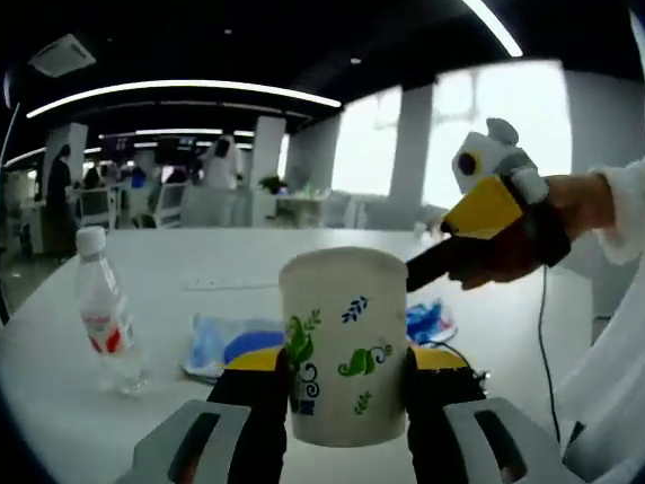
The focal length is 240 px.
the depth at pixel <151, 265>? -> ~19.7 in.
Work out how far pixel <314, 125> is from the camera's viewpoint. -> ~204.1 in.
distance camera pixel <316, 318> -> ~3.5 in.
